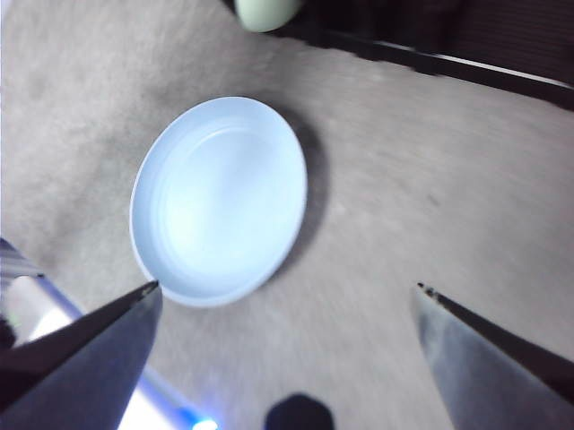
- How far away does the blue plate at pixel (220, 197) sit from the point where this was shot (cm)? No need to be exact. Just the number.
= 40
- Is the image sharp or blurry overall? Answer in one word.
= Blurry
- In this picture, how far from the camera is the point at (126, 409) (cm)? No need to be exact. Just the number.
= 11
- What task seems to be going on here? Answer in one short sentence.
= A gripper seems to be getting ready to pick up a plate.
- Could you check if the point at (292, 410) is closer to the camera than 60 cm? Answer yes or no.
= yes
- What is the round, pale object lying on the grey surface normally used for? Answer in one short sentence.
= It is normally used for serving or holding food.
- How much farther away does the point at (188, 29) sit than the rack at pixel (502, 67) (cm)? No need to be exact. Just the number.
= 18
